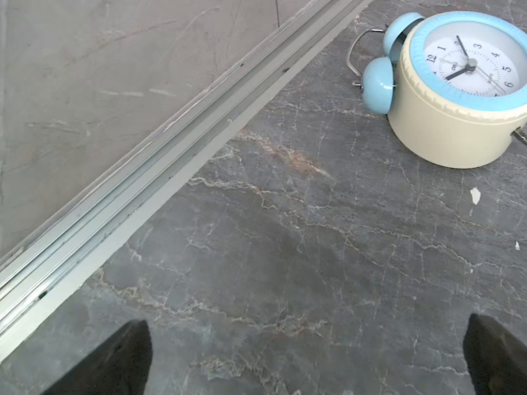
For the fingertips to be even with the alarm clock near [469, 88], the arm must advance 12 centimeters.
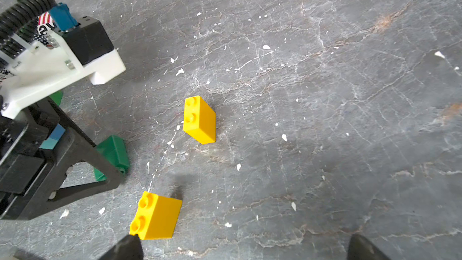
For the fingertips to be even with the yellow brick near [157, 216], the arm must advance 7 centimeters.
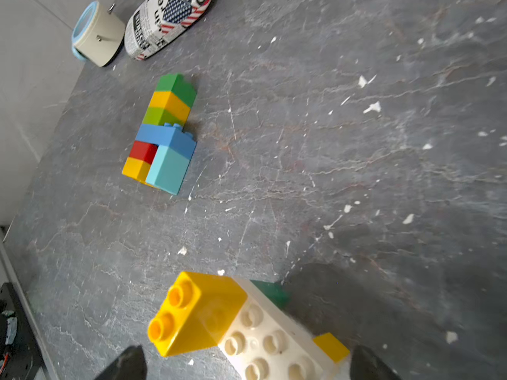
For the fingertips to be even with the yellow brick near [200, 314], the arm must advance 2 centimeters.
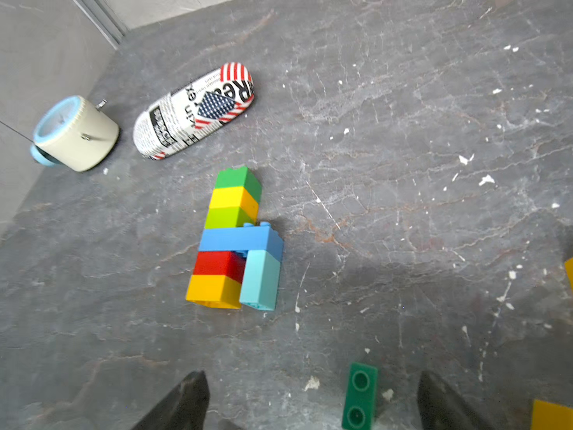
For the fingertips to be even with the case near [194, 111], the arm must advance 26 centimeters.
